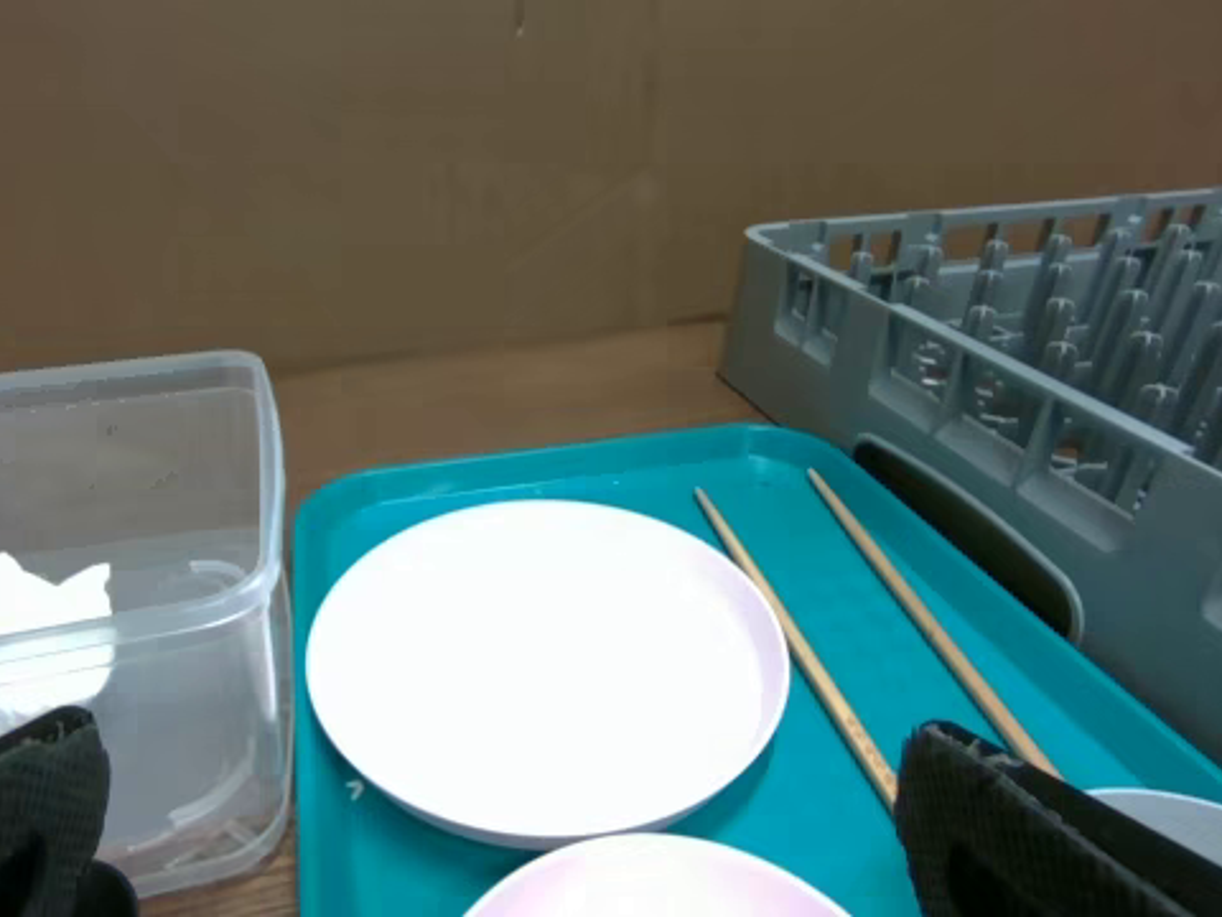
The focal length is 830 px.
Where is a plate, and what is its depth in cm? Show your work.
Position in the image: (546, 648)
Opposite edges: (315, 715), (778, 626)
Span in pixels = sqrt((778 - 315)**2 + (715 - 626)**2) = 471 px
Actual span ~ 18.2 cm
Depth = focal length * actual span / span in pixels = 830 * 18.2 / 471 = 32.1 cm
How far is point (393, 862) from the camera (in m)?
0.265
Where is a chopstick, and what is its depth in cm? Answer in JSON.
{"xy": [976, 686], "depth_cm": 32.2}
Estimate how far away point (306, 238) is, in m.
0.565
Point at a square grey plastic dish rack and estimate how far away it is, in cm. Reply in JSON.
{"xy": [1004, 360], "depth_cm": 36.4}
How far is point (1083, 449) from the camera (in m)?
0.342
